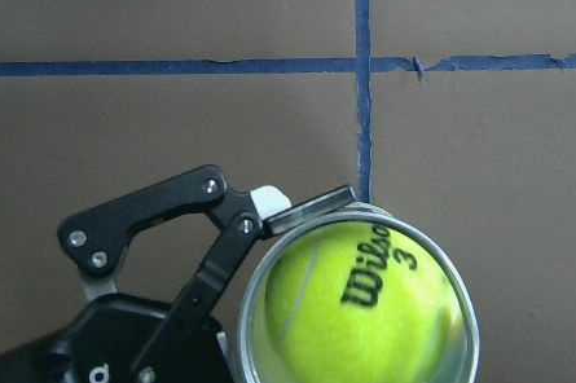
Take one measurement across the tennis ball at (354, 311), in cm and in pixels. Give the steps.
Physical size ≈ 6.1 cm
Opposite edges: (290, 246), (423, 380)
Size in pixels = √((423 − 290)² + (380 − 246)²) = 189 px
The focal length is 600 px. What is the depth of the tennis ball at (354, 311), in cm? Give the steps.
Depth = focal length × physical size / size in pixels = 600 × 6.1 / 189 = 19.4 cm
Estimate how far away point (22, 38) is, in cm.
42.8
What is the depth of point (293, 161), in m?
0.404
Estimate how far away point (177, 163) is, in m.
0.409
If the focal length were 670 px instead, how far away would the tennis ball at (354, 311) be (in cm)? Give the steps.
Depth = focal length × physical size / size in pixels = 670 × 6.1 / 189 = 21.6 cm
